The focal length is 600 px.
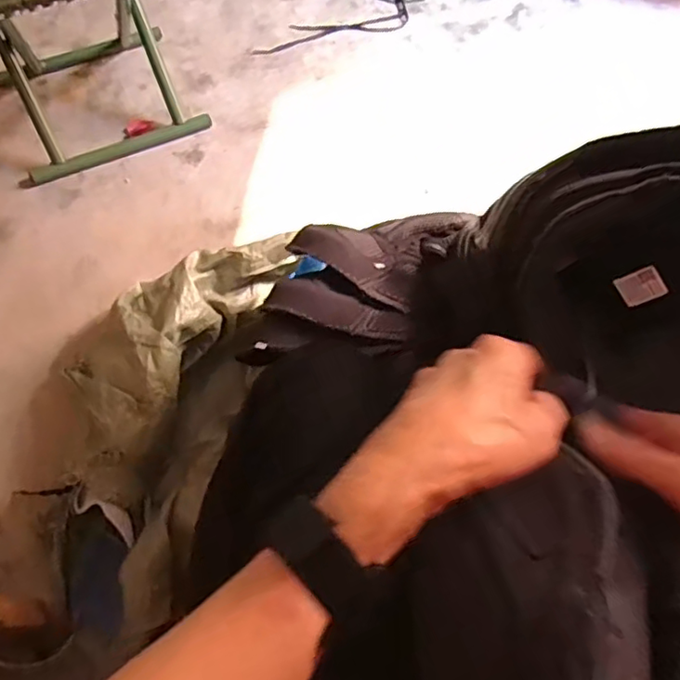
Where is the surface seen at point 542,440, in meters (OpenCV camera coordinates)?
(0.088, 0.044, 0.260)

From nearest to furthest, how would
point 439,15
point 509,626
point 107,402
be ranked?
point 509,626
point 107,402
point 439,15

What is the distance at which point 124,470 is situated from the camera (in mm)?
693

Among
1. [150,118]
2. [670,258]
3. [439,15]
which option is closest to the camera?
[670,258]

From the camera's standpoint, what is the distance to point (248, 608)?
211 mm

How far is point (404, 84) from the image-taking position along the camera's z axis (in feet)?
3.655

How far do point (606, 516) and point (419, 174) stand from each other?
83.7 cm

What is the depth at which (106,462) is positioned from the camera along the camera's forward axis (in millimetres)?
682

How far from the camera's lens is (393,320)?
1.723 feet

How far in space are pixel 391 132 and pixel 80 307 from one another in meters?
0.608

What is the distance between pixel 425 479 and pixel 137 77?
3.518 ft

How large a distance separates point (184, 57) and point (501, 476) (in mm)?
1103

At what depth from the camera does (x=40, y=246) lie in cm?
92.4

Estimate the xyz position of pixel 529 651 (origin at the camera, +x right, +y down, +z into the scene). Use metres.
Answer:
(0.084, 0.138, 0.269)

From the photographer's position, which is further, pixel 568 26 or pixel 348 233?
pixel 568 26

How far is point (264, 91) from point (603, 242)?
0.847 m

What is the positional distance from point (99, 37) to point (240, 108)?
33.8 cm

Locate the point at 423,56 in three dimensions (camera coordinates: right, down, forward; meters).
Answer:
(0.161, -0.549, 1.136)

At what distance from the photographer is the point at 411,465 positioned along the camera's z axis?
0.236 m

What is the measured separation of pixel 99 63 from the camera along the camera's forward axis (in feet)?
3.576

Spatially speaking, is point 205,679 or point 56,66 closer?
point 205,679

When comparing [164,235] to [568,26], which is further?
[568,26]

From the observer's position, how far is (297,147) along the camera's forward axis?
1034mm
